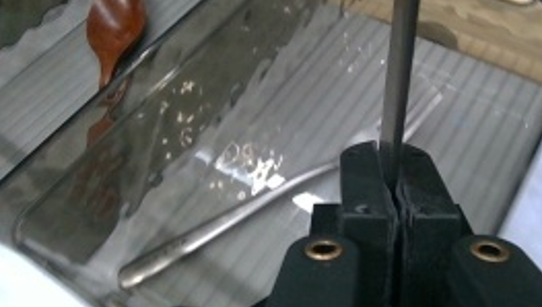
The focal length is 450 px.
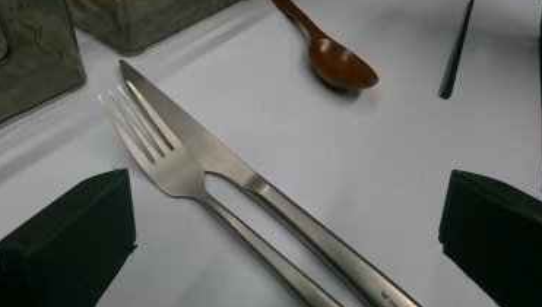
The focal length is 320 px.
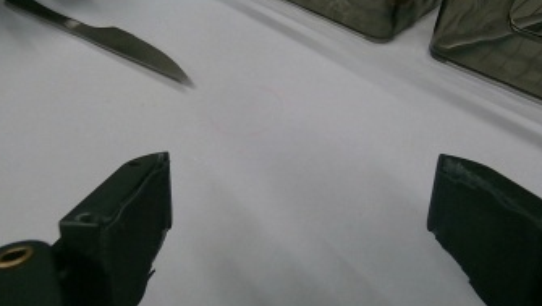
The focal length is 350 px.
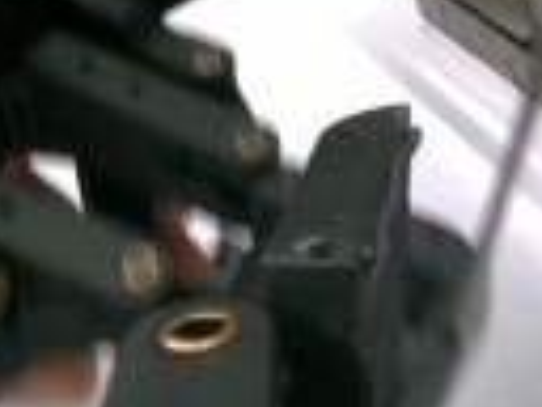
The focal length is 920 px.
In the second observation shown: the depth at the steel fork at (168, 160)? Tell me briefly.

Approximately 16.0 cm.

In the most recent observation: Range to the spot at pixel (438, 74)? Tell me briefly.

Maybe 38.1 cm.

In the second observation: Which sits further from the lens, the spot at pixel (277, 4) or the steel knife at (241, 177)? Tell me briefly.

That's the spot at pixel (277, 4).

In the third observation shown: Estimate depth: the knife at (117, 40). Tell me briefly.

24.5 cm or so.

